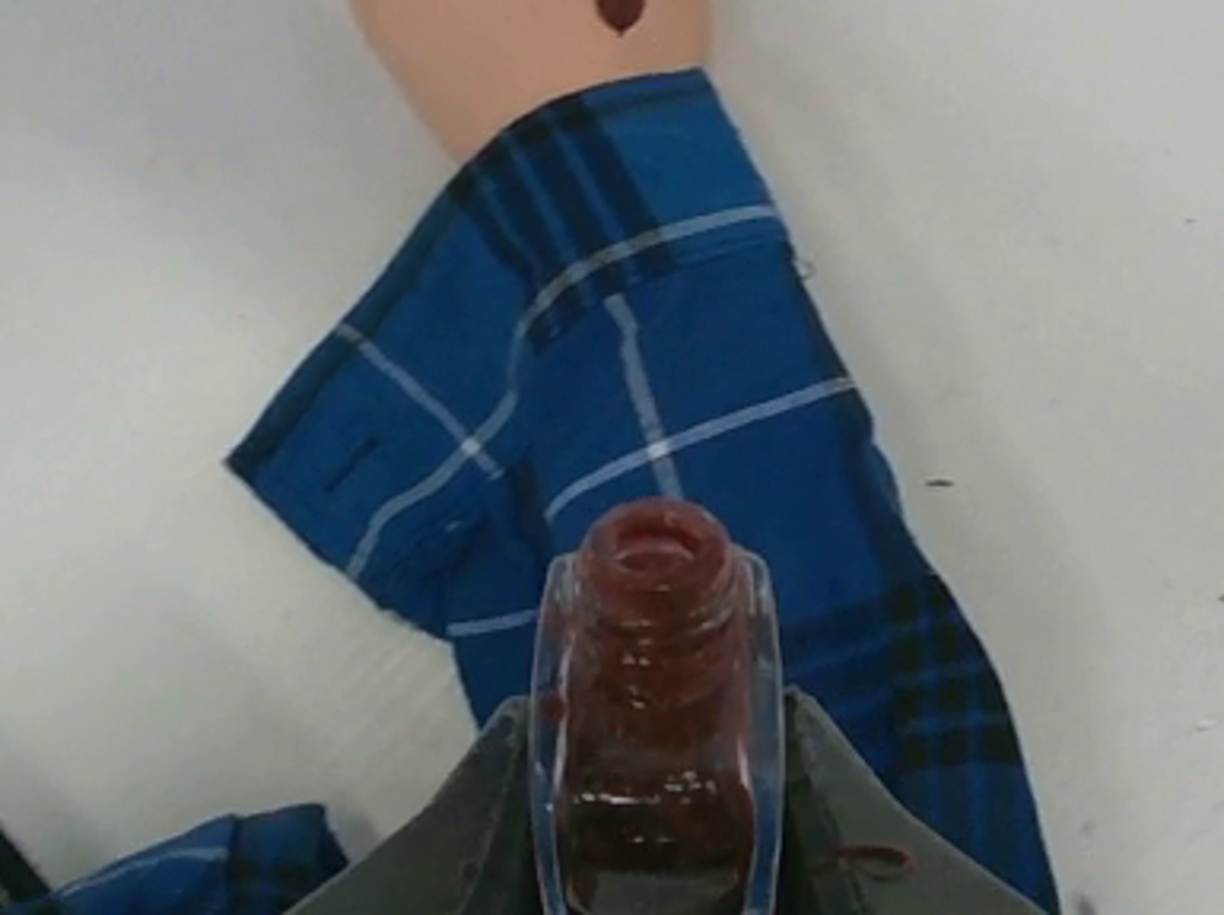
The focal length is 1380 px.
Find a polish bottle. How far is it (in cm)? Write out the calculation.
Position in the image: (653, 751)
Edge pixels: (532, 760), (783, 760)
Apparent size = 783 - 532 = 251 px
Actual size: about 2.0 cm
Distance from the camera = focal length * actual size / apparent size = 1380 * 2.0 / 251 = 11.0 cm
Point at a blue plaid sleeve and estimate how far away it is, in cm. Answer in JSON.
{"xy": [580, 363], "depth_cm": 28.5}
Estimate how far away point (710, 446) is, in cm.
27.2
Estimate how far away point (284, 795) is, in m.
0.317
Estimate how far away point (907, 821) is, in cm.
10.5
